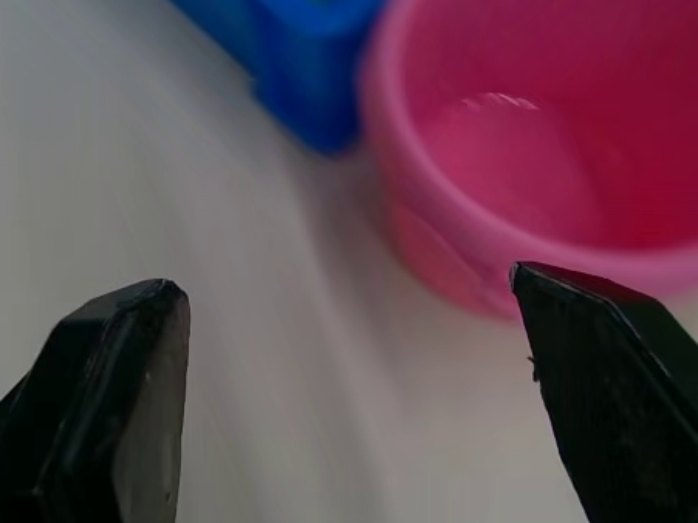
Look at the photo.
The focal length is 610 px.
Looking at this photo, is point (395, 67) or point (206, 113) farther from where the picture was taken? Reply in plain English. Answer: Looks like point (206, 113).
Say the depth of point (409, 339). Reply in plain English. Answer: Around 22.8 centimeters.
How far into the scene is point (285, 79), counting from the camera? Reply in plain English. Answer: I'd say 22.3 centimeters.
What is the distance between the camera and point (417, 458)? Reply in plain English. Answer: About 21.6 centimeters.
Tell me the distance from the viewpoint to point (396, 373). Reply in plain English. Answer: I'd estimate 22.5 centimeters.
What's the distance to point (132, 93) from the camera position? Reply in plain English. Answer: The depth is 25.3 centimeters.
